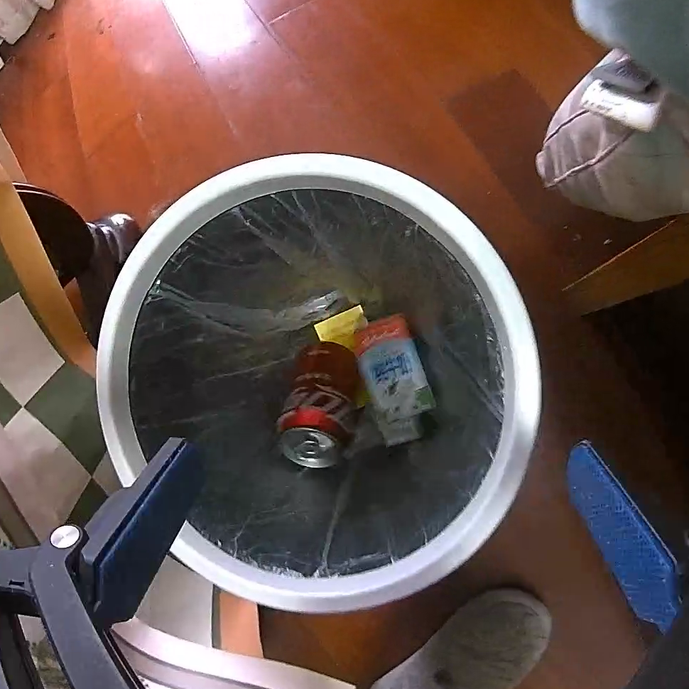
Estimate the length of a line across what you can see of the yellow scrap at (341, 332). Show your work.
Real span ≈ 5.1 cm
Edge pixels: (323, 341), (367, 322)
Span in pixels = √((367 - 323)² + (341 - 322)²) = 48 px
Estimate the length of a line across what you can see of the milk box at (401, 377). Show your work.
Real span ≈ 5.9 cm
Edge pixels: (366, 389), (424, 371)
Span in pixels = √((424 - 366)² + (389 - 371)²) = 61 px
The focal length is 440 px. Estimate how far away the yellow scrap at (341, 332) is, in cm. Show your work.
Distance from the camera = focal length × real span / span in pixels = 440 × 5.1 / 48 = 46.8 cm
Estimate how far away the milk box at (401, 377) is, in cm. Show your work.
Distance from the camera = focal length × real span / span in pixels = 440 × 5.9 / 61 = 42.6 cm
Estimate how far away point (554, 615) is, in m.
0.430
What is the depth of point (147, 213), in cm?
54.7
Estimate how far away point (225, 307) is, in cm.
32.1
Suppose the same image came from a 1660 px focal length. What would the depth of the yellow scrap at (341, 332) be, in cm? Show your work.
Distance from the camera = focal length × real span / span in pixels = 1660 × 5.1 / 48 = 176.4 cm
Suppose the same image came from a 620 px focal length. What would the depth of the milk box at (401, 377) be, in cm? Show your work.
Distance from the camera = focal length × real span / span in pixels = 620 × 5.9 / 61 = 60.0 cm
